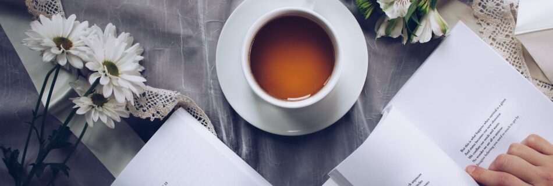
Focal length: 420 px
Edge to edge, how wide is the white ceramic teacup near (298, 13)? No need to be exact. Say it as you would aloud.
eighty-five millimetres
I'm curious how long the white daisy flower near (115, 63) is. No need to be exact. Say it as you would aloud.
seventy-six millimetres
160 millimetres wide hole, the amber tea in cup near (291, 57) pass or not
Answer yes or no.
yes
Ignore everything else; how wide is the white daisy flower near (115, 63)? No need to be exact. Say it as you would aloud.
fifty-two millimetres
